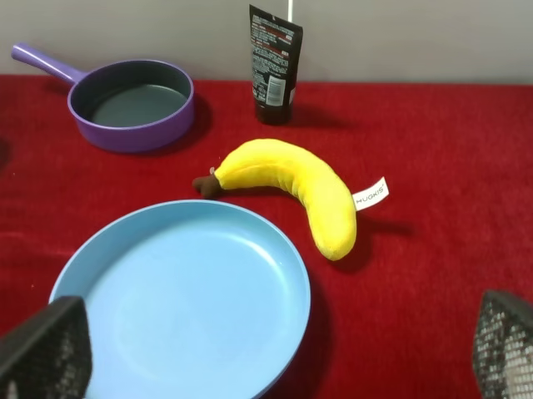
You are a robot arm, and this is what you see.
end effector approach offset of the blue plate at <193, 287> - 0.287 m.
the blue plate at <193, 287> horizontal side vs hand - Left.
